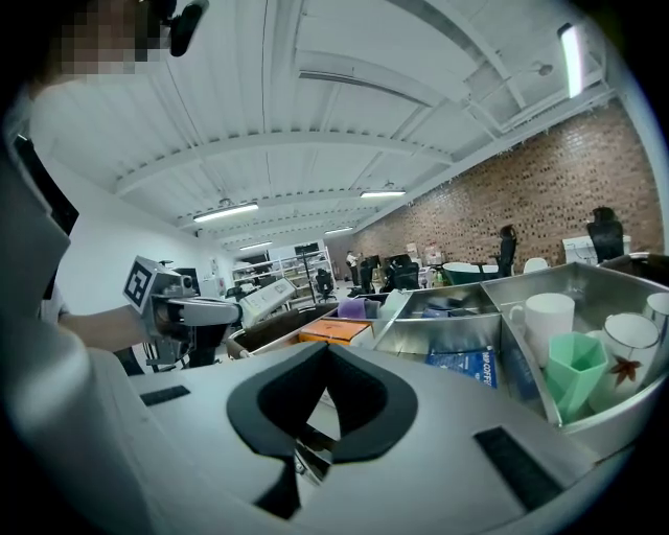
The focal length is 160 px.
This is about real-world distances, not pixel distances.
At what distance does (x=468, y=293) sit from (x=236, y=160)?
269.0cm

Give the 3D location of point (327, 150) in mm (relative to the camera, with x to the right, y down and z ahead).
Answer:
(-67, -1733, 2073)

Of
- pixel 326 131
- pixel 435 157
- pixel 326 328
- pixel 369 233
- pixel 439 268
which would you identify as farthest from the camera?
pixel 369 233

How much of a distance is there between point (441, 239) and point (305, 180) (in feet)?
10.686

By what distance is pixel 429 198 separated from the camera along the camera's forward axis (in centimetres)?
330.1

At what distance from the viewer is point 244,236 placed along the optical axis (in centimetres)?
400.3

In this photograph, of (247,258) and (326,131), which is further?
(247,258)

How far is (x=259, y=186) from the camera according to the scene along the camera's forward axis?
2.581 m

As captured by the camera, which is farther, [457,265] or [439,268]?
[439,268]

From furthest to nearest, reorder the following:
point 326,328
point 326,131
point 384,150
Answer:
1. point 384,150
2. point 326,131
3. point 326,328

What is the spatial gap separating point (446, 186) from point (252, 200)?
4.234 meters

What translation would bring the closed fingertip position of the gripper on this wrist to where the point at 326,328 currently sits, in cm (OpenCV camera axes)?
(-0.6, 9.3, 24.6)

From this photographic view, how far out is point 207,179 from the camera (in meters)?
1.867

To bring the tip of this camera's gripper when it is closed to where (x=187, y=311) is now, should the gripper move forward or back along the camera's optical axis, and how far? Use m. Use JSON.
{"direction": "forward", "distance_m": 0.048}

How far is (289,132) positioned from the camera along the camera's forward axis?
1.538m

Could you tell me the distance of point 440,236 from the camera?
324.0 centimetres

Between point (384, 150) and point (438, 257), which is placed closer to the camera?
point (384, 150)

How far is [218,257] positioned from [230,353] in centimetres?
449.7

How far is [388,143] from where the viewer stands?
196.0 cm

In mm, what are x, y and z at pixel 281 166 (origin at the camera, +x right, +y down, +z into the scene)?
(-800, -1576, 2203)

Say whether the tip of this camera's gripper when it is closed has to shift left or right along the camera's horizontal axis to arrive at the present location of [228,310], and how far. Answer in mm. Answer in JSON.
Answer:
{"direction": "left", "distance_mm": 124}

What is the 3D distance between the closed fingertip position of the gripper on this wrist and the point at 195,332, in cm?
20.3

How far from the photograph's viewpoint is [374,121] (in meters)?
1.593

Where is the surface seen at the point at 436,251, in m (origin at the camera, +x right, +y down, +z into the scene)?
(2.392, -0.335, 3.234)

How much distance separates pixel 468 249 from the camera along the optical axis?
2.678 metres

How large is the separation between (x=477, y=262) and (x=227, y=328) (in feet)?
8.869

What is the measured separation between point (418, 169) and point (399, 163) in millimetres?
631
